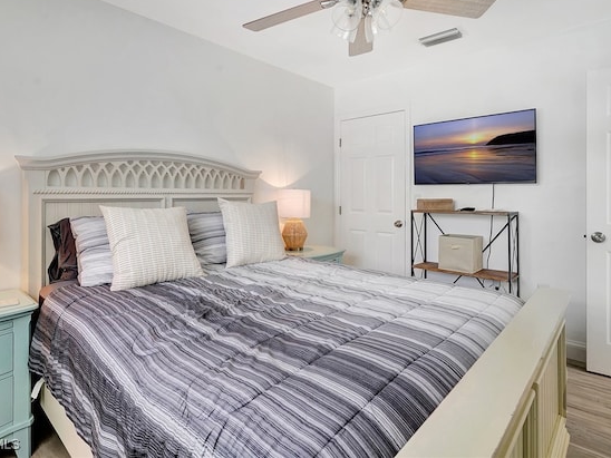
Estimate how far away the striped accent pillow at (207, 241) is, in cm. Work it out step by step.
Opposite edges: (206, 212), (206, 264)
Real size ≈ 35.4 cm
Size in the image = 264 − 212 = 52 px
Focal length ≈ 370 px
Depth = focal length × real size ÷ size in the image = 370 × 35.4 ÷ 52 = 251.9 cm
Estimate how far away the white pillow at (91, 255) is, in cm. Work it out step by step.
Opposite edges: (89, 216), (98, 285)
Real size ≈ 37.2 cm
Size in the image = √((98 − 89)² + (285 − 216)²) = 70 px
Depth = focal length × real size ÷ size in the image = 370 × 37.2 ÷ 70 = 196.6 cm
